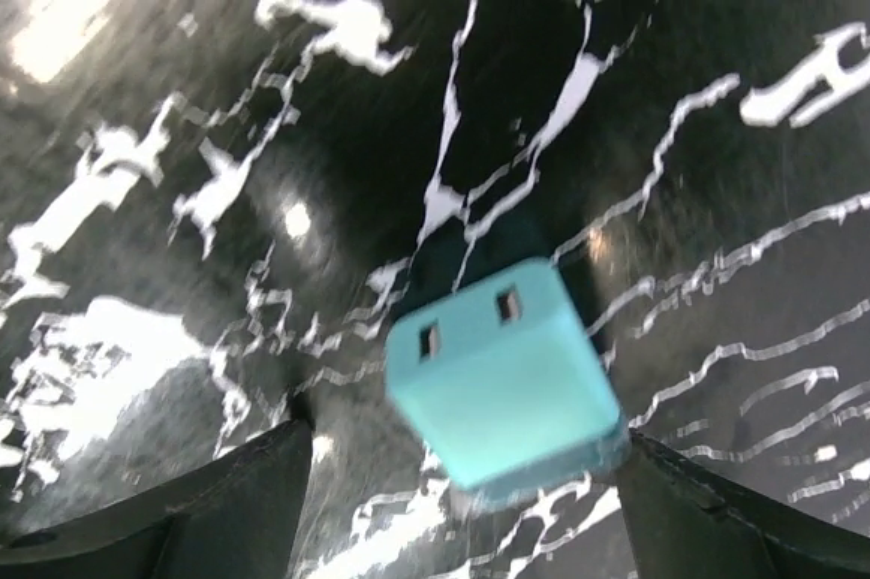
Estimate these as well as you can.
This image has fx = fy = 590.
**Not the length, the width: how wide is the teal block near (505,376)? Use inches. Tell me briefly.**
Maybe 1.6 inches.

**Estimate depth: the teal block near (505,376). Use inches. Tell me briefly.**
Somewhere near 4.5 inches.

